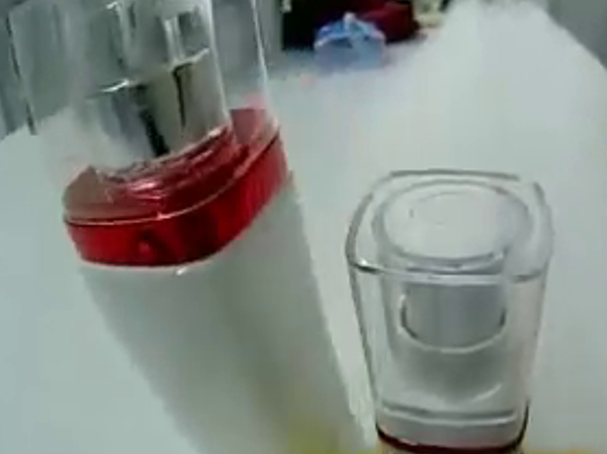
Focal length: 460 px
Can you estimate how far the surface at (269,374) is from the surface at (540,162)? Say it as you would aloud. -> Three hundred nine millimetres.
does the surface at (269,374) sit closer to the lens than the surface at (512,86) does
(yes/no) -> Yes.
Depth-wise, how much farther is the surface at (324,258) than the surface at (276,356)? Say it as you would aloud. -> One hundred eighty-one millimetres.
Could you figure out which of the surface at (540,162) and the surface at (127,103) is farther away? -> The surface at (540,162).
